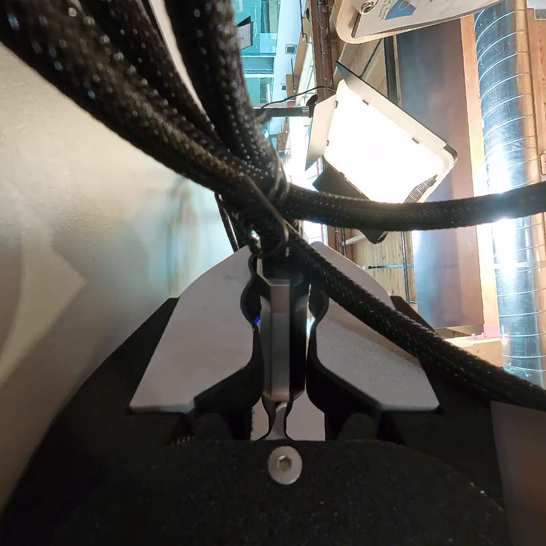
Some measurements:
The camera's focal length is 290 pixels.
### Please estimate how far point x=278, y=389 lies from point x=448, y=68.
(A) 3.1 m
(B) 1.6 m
(A) 3.1 m

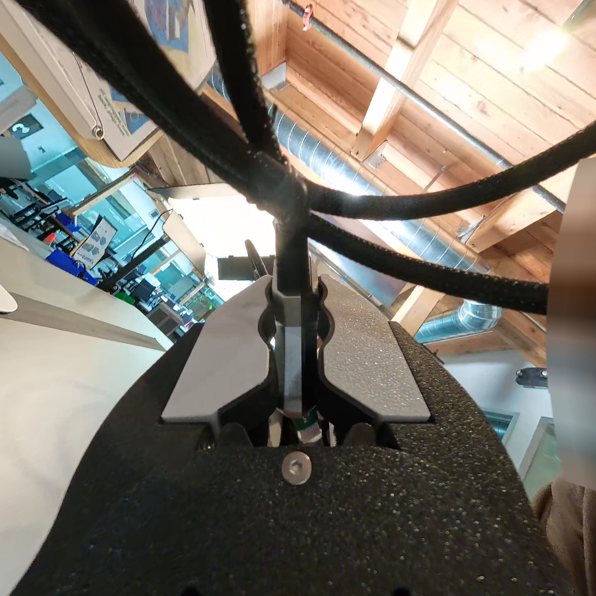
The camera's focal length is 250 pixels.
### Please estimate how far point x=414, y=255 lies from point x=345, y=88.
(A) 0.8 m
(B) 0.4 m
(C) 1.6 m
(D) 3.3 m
(C) 1.6 m

